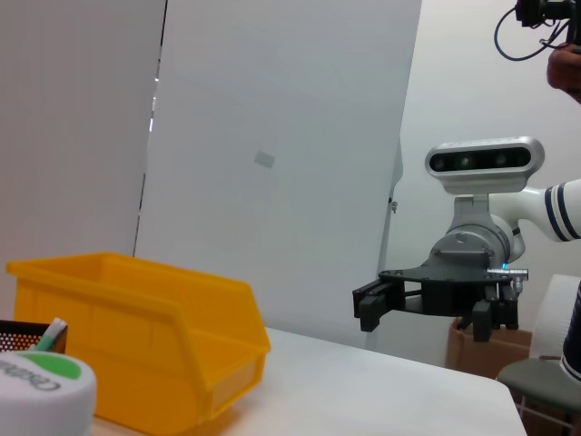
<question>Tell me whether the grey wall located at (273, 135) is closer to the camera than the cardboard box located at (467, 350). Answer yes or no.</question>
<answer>Yes</answer>
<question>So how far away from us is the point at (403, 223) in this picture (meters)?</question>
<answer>2.663 m</answer>
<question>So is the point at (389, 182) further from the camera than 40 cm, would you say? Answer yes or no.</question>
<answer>Yes</answer>
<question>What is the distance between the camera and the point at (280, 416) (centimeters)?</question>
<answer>54.9 cm</answer>
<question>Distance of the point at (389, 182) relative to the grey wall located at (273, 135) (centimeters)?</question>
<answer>19.8 cm</answer>
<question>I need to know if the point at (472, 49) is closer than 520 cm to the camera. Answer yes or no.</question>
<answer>Yes</answer>
